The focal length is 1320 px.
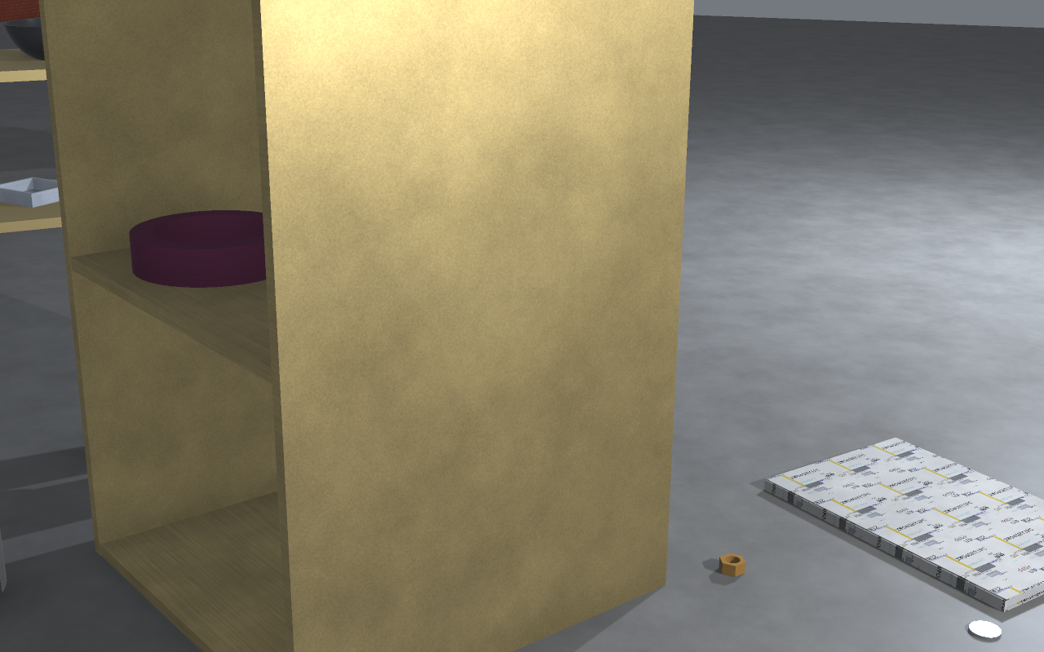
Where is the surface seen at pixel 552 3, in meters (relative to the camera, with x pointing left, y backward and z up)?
(-0.016, -0.705, 0.173)

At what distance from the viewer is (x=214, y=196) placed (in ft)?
2.989

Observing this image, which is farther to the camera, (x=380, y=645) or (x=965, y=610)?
(x=965, y=610)

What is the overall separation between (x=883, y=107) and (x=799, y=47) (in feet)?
3.902

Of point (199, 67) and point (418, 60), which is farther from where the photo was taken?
point (199, 67)

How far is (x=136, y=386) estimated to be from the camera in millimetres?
909

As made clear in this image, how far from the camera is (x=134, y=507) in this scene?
932mm

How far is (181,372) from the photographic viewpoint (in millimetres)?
929

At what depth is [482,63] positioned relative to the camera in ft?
2.247

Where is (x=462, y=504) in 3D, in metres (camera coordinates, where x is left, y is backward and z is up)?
(0.034, -0.754, -0.103)

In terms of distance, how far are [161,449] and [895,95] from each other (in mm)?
2507

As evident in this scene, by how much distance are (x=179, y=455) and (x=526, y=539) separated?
29.2cm

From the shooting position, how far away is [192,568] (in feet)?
2.922

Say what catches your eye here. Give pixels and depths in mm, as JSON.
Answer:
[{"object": "nut", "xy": [732, 565], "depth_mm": 902}, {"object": "coin", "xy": [984, 630], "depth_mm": 837}]

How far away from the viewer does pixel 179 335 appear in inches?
36.24

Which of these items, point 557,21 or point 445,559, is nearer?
point 557,21

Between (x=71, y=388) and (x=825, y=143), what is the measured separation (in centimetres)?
164.3

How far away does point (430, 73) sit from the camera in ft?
2.184
